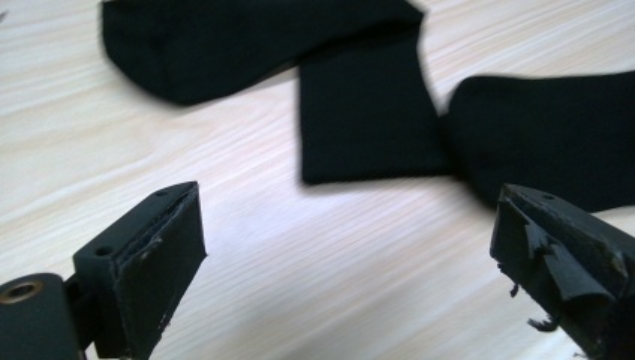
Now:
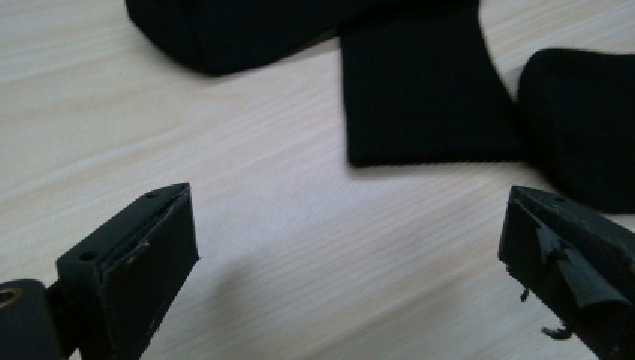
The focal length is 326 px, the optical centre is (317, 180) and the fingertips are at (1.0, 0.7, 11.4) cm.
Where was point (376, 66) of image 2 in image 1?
[328, 93]
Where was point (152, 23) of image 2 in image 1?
[126, 58]
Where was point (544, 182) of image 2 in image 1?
[470, 193]
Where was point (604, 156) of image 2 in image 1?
[519, 169]
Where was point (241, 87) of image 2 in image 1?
[208, 116]
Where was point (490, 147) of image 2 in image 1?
[423, 164]
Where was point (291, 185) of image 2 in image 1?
[251, 203]
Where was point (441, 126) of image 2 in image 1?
[382, 147]
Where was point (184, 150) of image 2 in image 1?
[157, 175]
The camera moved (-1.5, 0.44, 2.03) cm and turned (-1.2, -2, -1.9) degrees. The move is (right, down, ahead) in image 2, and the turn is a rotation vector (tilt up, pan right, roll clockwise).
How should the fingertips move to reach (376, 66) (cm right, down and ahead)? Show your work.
Same point in image 1: (328, 93)
Lens distortion: small
Corrected for the turn = (328, 93) rotated by (1.2, 2, 1.9) degrees = (343, 86)
Shift in x = 343 - 376 = -33 px
Pixels from centre = 343 - 317 = 26 px
Depth = (focal length * move right - pixels from centre * move ahead) / shift = (326 * (-1.5) - 26 * 2.03) / (-33) = (-489 - 52.78) / (-33) = -541.78 / (-33) = 16.4 cm
Right of the camera = (x - centre x) * depth / focal length = (376 - 317) * 16.4 / 326 = 3.0 cm
Down from the camera = (y - centre y) * depth / focal length = (66 - 180) * 16.4 / 326 = -5.7 cm
From the fingertips = (right, down, depth) - fingertips = (3.0, -5.7, 16.4) - (1.0, 0.7, 11.4) = (2.0, -6.4, 5.0) cm
Would closing now pinch that exact spot? no
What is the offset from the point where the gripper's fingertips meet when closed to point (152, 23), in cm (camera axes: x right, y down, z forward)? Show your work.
Same point in image 1: (126, 58)
Lens distortion: small
Corrected for the turn = (126, 58) rotated by (1.2, 2, 1.9) degrees = (144, 47)
Shift in y = 47 - 23 = 24 px
Pixels from centre = 47 - 180 = -133 px
Depth = (focal length * move down - pixels from centre * move ahead) / shift = (326 * 0.44 - (-133) * 2.03) / 24 = (143.44 - (-269.99)) / 24 = 413.43 / 24 = 17.2 cm
Right of the camera ≈ -8.8 cm
Down from the camera ≈ -8.4 cm
From the fingertips = (right, down, depth) - fingertips = (-8.8, -8.4, 17.2) - (1.0, 0.7, 11.4) = (-9.8, -9.1, 5.8) cm
Would closing now pinch that exact spot? no
